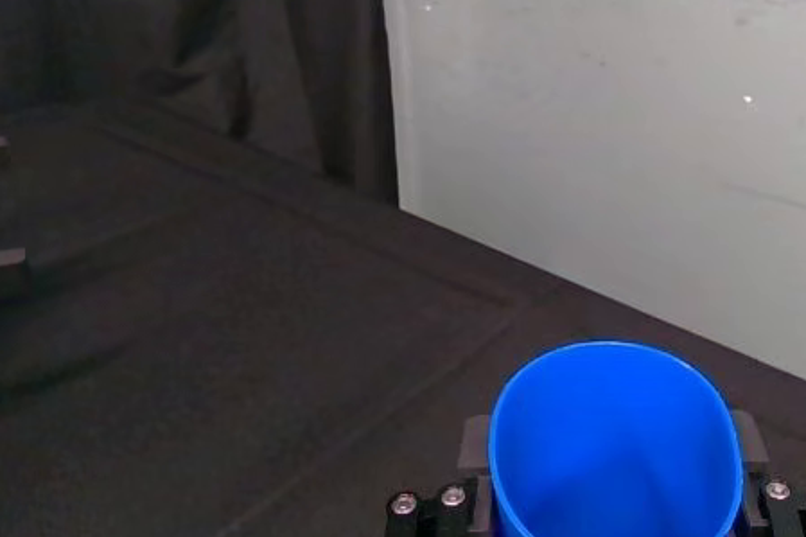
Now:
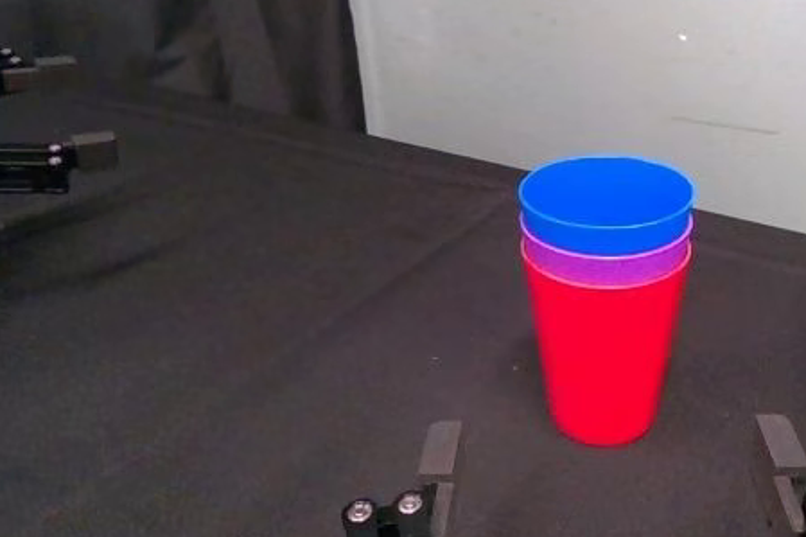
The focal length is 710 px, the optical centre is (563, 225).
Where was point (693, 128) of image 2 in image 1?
[751, 201]
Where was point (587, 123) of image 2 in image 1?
[632, 179]
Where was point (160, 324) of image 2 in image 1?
[68, 485]
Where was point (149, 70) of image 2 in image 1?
[167, 88]
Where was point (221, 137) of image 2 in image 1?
[216, 189]
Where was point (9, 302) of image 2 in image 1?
out of view
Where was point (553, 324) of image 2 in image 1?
out of view
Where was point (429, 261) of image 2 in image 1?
[408, 412]
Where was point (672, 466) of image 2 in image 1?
out of view
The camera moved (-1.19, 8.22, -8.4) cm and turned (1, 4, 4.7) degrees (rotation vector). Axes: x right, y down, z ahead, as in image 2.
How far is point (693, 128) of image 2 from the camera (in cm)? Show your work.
Match in image 1: (751, 201)
Lens distortion: small
Without the rotation = (751, 201) rotated by (-1, -4, -4.7) degrees = (697, 201)
Shift in y = 201 - 128 = 73 px
Pixels from centre = 201 - 225 = -24 px
Depth = (focal length * move down - pixels from centre * move ahead) / shift = (710 * 8.22 - (-24) * (-8.4)) / 73 = (5836.2 - 201.6) / 73 = 5634.6 / 73 = 77.2 cm
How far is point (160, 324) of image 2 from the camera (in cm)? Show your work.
Match in image 1: (68, 485)
Lens distortion: small
Without the rotation = (68, 485) rotated by (-1, -4, -4.7) degrees = (12, 558)
Shift in y = 558 - 324 = 234 px
Pixels from centre = 558 - 225 = 333 px
Depth = (focal length * move down - pixels from centre * move ahead) / shift = (710 * 8.22 - 333 * (-8.4)) / 234 = (5836.2 - (-2797.2)) / 234 = 8633.4 / 234 = 36.9 cm
